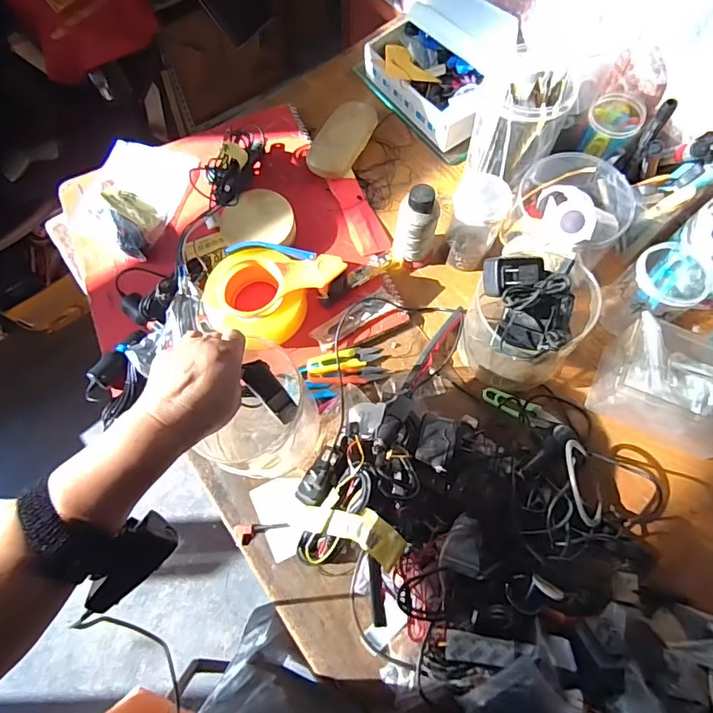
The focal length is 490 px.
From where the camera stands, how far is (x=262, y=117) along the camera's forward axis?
728 millimetres

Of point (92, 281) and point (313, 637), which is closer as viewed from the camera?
point (313, 637)

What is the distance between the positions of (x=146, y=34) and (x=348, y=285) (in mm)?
1014

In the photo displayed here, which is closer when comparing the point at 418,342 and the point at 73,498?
the point at 73,498

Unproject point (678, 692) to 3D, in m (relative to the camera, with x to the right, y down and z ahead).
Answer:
(0.301, 0.313, 0.498)

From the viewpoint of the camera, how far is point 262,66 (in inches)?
61.67

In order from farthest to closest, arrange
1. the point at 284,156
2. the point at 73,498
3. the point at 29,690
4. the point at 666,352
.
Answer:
the point at 29,690, the point at 284,156, the point at 666,352, the point at 73,498

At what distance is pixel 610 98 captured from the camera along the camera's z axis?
62.6cm

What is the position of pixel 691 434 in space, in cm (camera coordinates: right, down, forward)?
(35.1, 8.0, 54.4)

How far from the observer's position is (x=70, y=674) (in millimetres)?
1125

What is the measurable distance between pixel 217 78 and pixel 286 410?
146.4 cm

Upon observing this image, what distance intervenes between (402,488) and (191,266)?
0.372 meters

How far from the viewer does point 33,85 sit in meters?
1.112

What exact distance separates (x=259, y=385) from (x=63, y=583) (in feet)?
0.713

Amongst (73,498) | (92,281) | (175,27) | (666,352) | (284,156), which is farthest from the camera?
(175,27)

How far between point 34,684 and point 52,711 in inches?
2.75

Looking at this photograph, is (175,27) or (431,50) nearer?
(431,50)

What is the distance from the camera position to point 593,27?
1.953 ft

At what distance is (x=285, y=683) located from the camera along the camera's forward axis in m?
0.485

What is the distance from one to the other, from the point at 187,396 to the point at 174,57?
1449 millimetres

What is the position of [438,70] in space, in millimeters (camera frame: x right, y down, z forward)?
(122, -437, 725)

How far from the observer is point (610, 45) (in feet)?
1.935

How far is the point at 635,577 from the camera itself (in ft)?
1.736
